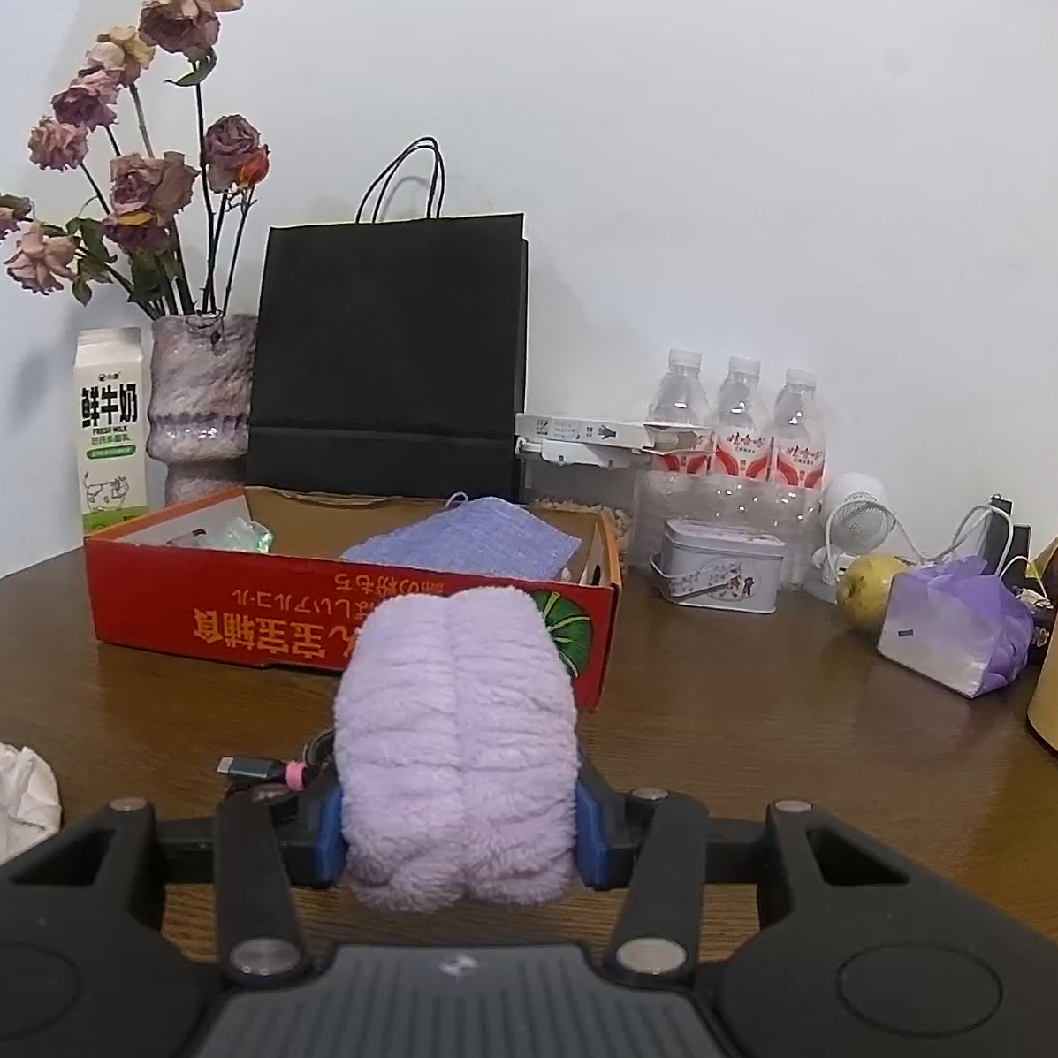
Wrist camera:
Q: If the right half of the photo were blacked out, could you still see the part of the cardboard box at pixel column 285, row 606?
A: yes
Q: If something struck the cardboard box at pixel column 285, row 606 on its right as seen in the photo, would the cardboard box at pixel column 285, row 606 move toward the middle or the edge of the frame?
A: the edge
